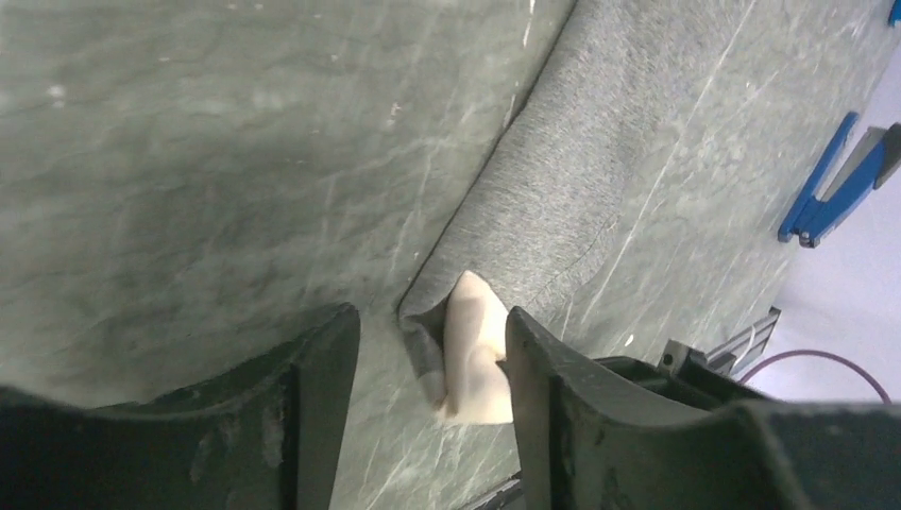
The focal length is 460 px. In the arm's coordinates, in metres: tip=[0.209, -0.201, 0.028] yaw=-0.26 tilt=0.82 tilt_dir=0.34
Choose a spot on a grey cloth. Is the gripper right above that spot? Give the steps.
Grey cloth: pixel (530, 234)
Going straight down, the gripper lands at: (397, 289)
Error right in the picture ≈ 0.057 m
Error up in the picture ≈ 0.009 m
Picture right, in the arm's axes = (cos(yaw), sin(yaw)) = (cos(-0.26), sin(-0.26)) = (0.966, -0.257)
Picture up, in the arm's axes = (-sin(yaw), cos(yaw)) = (0.257, 0.966)
Move = error right × picture right + error up × picture up = 0.057 × (0.966, -0.257) + 0.009 × (0.257, 0.966) = (0.057, -0.006) m
New position = tip + move = (0.209, -0.201) + (0.057, -0.006) = (0.266, -0.207) m
Distance to move = √(0.057² + (-0.006)²) = 0.057 m
Lined up (within 0.02 m)? 0.057 ≥ 0.02, so no
